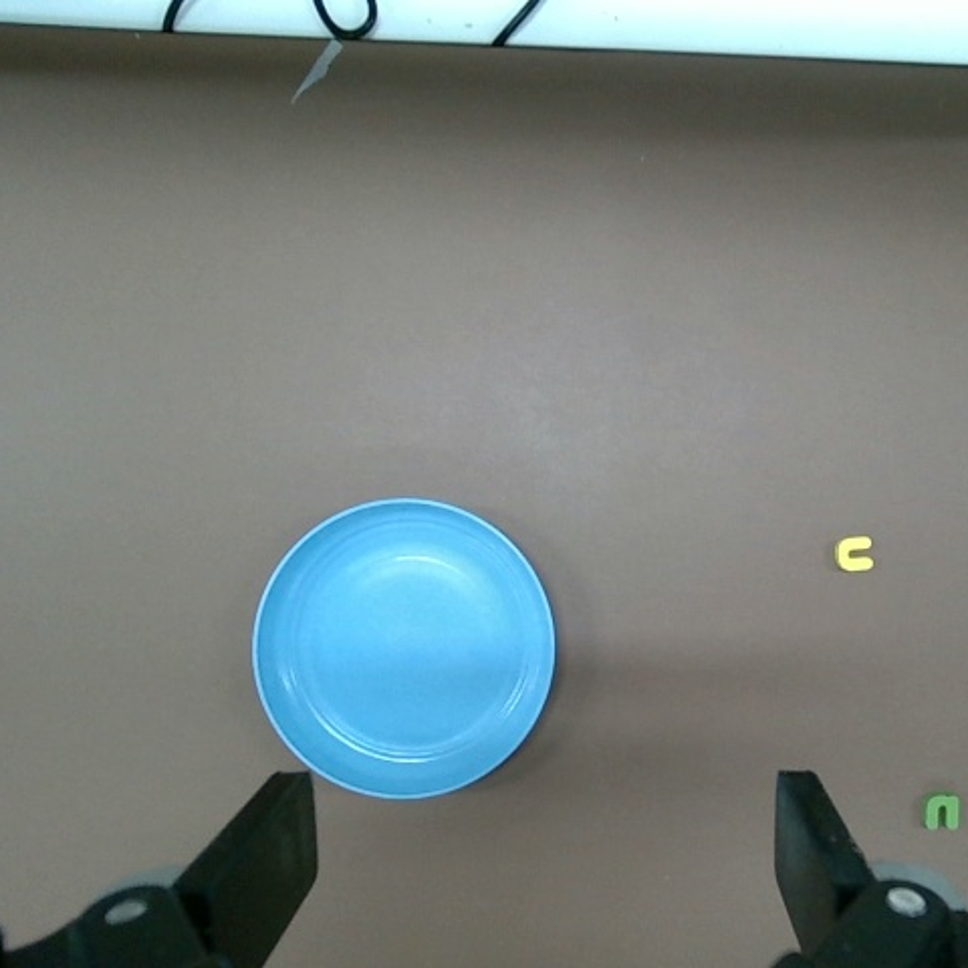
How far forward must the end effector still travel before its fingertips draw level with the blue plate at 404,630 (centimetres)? Still 36.4 centimetres.
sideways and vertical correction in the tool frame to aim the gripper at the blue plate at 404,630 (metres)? It's 0.122 metres left and 0.064 metres down in the gripper's frame.
